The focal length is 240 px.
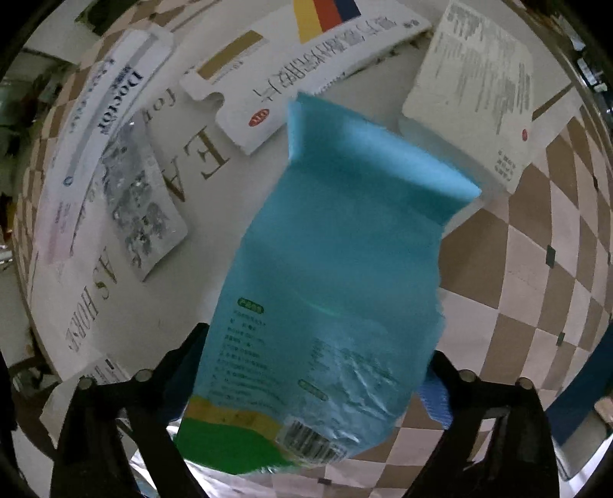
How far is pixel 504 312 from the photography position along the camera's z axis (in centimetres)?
11.3

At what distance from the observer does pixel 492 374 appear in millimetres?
116

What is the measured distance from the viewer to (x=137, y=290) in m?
0.138
